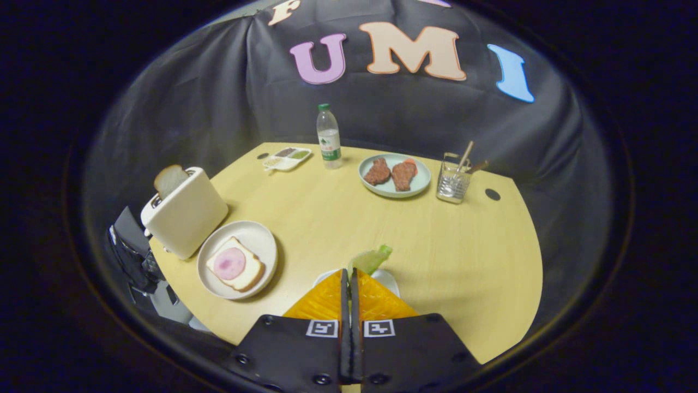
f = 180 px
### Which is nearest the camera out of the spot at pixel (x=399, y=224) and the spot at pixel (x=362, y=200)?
the spot at pixel (x=399, y=224)

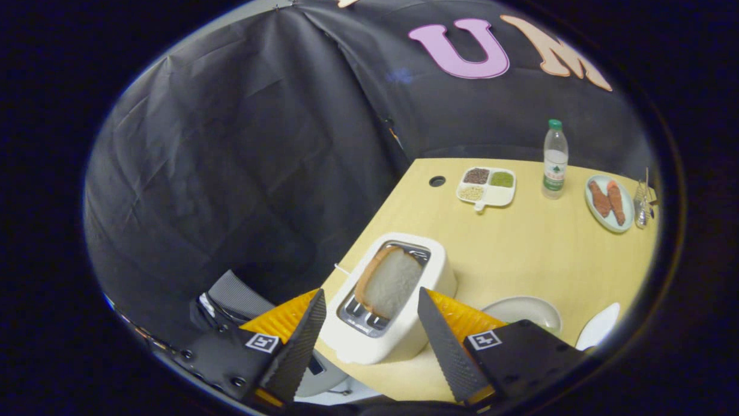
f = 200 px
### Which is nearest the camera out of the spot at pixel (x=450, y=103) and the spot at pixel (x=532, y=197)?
the spot at pixel (x=532, y=197)

